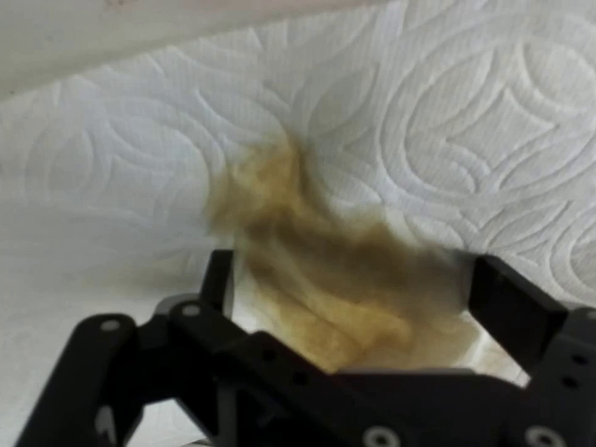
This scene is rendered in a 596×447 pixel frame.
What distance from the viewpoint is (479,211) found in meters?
0.145

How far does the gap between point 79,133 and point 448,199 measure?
0.114 metres

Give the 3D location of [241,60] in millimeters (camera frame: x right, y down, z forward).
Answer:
(-15, -43, 119)

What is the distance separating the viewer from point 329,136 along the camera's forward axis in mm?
131

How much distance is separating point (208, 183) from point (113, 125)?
0.033 metres

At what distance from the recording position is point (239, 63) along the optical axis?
0.119m

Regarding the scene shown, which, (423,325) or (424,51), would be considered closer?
(424,51)

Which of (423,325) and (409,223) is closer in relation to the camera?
(409,223)

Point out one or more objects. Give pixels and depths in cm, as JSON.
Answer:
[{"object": "crumpled brown wad", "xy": [311, 261], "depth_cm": 15.9}, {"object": "white paper sheet", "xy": [523, 125], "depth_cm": 12.7}]

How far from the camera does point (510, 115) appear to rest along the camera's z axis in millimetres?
126

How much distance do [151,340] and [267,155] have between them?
6.2 cm

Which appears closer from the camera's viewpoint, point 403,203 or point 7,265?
point 403,203

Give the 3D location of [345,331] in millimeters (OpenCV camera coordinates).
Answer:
(17, 40, 170)

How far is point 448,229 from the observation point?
15.0 centimetres

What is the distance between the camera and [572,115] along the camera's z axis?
125 mm

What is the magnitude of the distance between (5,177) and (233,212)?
0.251ft

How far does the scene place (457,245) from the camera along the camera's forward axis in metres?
0.154

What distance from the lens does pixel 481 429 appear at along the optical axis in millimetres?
83
